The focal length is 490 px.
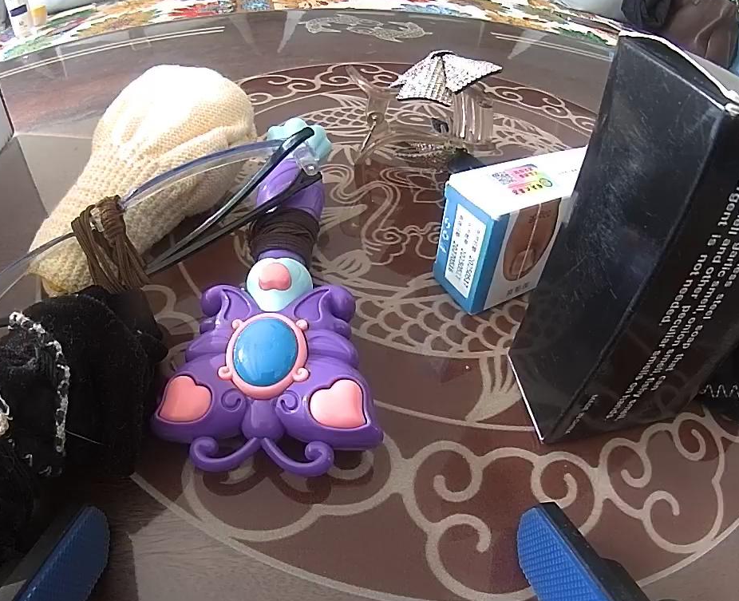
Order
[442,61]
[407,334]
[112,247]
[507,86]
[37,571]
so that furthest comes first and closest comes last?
1. [507,86]
2. [442,61]
3. [407,334]
4. [112,247]
5. [37,571]

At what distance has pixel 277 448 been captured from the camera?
10.8 cm

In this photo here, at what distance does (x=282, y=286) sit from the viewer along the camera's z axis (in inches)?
5.09

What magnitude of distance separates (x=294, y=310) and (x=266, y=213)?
3.7 cm

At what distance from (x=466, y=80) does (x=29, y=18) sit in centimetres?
104.6

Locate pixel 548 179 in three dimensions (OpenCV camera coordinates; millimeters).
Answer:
(57, -40, 147)

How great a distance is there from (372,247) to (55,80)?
1.076 feet

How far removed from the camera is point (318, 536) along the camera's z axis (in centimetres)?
10.6

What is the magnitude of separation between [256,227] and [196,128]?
4.6 centimetres

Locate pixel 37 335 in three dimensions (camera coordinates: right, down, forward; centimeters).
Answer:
(-7.0, 0.6, 8.7)

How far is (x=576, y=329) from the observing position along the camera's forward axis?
4.30 inches

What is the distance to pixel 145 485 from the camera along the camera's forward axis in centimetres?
10.9

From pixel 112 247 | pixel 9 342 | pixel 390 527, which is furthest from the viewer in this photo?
pixel 112 247

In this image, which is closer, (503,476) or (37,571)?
(37,571)

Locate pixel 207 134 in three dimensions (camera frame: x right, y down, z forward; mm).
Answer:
(-54, -59, 158)

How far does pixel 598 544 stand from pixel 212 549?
0.100 m

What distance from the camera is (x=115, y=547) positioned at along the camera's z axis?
97 mm

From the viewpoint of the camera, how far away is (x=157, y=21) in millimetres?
654

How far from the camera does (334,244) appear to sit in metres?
0.177

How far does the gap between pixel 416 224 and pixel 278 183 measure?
0.062m

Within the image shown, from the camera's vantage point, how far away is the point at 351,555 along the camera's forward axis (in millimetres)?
103

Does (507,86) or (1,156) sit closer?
(1,156)

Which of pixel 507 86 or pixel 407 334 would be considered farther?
pixel 507 86
